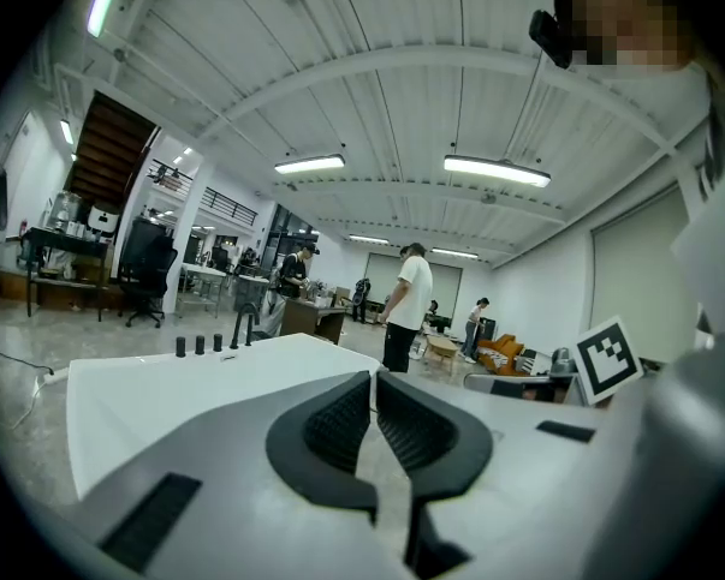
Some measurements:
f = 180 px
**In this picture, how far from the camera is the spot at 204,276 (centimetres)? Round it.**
around 254 cm

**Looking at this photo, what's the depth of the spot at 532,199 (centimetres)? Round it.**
around 193 cm

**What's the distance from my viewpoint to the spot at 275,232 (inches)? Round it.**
around 212 in

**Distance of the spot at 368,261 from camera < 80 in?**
no

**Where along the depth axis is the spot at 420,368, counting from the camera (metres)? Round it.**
around 2.90 m

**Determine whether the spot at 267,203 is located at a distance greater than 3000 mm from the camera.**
yes

